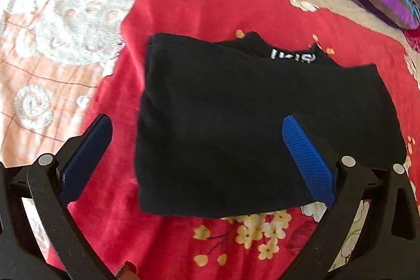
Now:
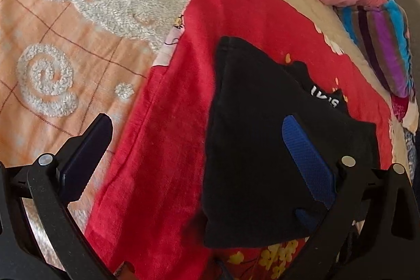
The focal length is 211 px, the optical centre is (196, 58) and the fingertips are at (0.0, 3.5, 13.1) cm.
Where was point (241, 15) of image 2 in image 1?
[176, 14]
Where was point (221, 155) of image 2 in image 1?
[149, 131]
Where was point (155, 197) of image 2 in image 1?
[107, 174]
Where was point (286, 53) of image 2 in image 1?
[235, 30]
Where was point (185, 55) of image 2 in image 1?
[124, 63]
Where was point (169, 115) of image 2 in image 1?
[114, 109]
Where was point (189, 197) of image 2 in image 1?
[134, 171]
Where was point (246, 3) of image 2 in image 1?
[181, 2]
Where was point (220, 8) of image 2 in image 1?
[149, 16]
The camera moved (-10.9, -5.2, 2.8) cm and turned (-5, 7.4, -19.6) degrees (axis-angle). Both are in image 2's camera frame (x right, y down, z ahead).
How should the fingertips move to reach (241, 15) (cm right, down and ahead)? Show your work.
Same point in image 1: (176, 14)
Lens distortion: small
Corrected for the turn = (176, 14) rotated by (5, -7.4, 19.6) degrees = (168, -15)
Parallax in x = 168 - 241 = -73 px
Pixels from centre = 168 - 196 = -28 px
Depth = (focal length * move right - pixels from centre * move ahead) / parallax = (211 * (-10.9) - (-28) * 2.8) / (-73) = (-2299.9 - (-78.4)) / (-73) = -2221.5 / (-73) = 30.4 cm
Right of the camera: about 6.7 cm
Down from the camera: about -6.4 cm
From the fingertips = (right, down, depth) - fingertips = (6.7, -6.4, 30.4) - (0.0, 3.5, 13.1) = (6.7, -9.9, 17.3) cm
Would closing now pinch that exact spot? no
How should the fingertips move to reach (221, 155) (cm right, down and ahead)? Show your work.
Same point in image 1: (149, 131)
Lens distortion: small
Corrected for the turn = (149, 131) rotated by (5, -7.4, 19.6) degrees = (102, 89)
Parallax in x = 102 - 221 = -119 px
Pixels from centre = 102 - 196 = -94 px
Depth = (focal length * move right - pixels from centre * move ahead) / parallax = (211 * (-10.9) - (-94) * 2.8) / (-119) = (-2299.9 - (-263.2)) / (-119) = -2036.7 / (-119) = 17.1 cm
Right of the camera: about 2.2 cm
Down from the camera: about 8.5 cm
From the fingertips = (right, down, depth) - fingertips = (2.2, 8.5, 17.1) - (0.0, 3.5, 13.1) = (2.2, 5.0, 4.0) cm
Would closing now pinch that exact spot? no
